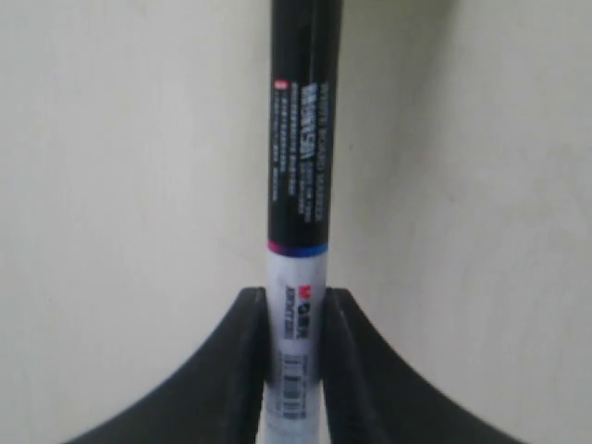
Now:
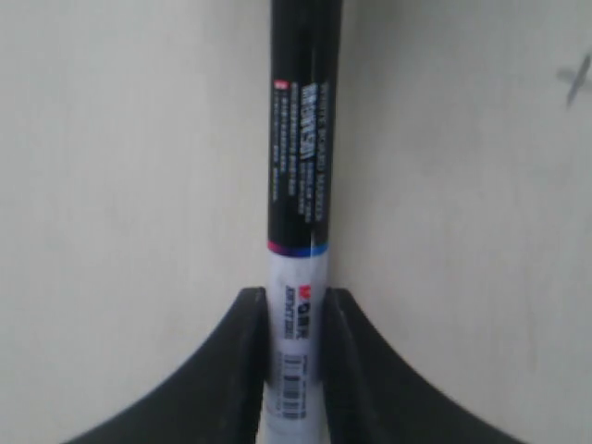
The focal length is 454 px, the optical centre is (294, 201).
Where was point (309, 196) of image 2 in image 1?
moved
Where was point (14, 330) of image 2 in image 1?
[107, 114]
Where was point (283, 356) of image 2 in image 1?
moved
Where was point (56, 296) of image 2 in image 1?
[149, 63]
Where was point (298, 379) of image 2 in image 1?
moved
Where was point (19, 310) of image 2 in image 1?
[113, 91]
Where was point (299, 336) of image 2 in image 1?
moved
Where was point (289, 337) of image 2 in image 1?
moved
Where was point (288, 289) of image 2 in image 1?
moved
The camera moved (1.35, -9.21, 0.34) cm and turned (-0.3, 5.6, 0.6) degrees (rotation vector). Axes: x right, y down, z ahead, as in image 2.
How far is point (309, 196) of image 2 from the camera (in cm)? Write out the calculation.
Match in image 1: it moved, so can't triangulate
Depth by eye ≈ 9.3 cm
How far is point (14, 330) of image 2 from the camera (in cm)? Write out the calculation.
Match in image 1: (107, 114)
Lens distortion: small
With the camera's turn undone = (107, 114) rotated by (0.3, -5.6, -0.6) degrees = (52, 110)
Shift in y = 110 − 330 = -220 px
Pixels from centre = 110 − 201 = -91 px
Depth = (focal length × move down − pixels from centre × move ahead) ÷ shift = (454 × (-9.21) − (-91) × 0.34) ÷ (-220) = (-4181.34 − (-30.94)) ÷ (-220) = -4150.4 ÷ (-220) = 18.9 cm
